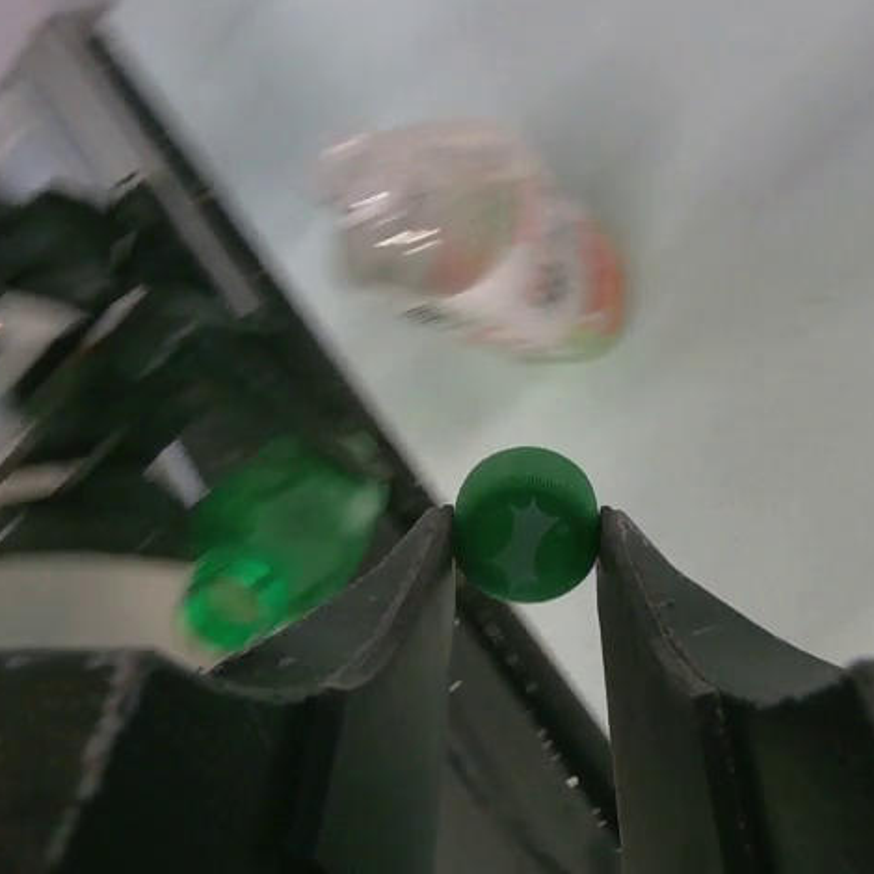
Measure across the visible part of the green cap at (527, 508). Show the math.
Real span ≈ 3.1 cm
Edges: (527, 447), (527, 603)
Span in the image = 603 - 447 = 156 px
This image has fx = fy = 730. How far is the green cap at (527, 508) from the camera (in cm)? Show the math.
Depth = focal length × real span / span in the image = 730 × 3.1 / 156 = 14.5 cm
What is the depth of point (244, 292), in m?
0.54
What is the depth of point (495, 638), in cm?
45.1
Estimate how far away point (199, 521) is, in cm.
26.2
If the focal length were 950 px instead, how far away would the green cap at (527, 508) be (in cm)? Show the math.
Depth = focal length × real span / span in the image = 950 × 3.1 / 156 = 18.9 cm
